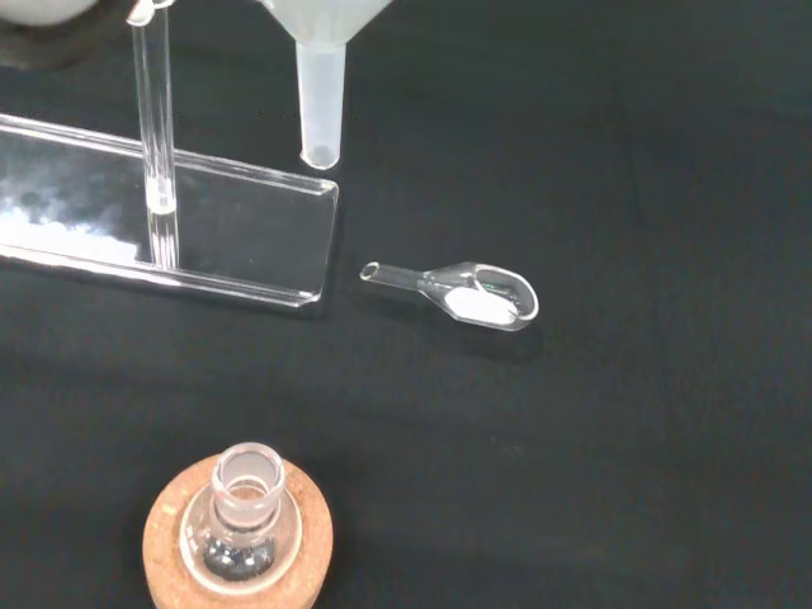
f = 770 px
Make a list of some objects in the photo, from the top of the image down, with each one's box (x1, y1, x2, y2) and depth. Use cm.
1. clear acrylic stand: [0, 0, 339, 308], 45.6 cm
2. clear glass scoop: [360, 263, 538, 331], 46.0 cm
3. clear glass flask: [179, 443, 302, 595], 30.4 cm
4. round cork ring: [142, 455, 332, 609], 31.2 cm

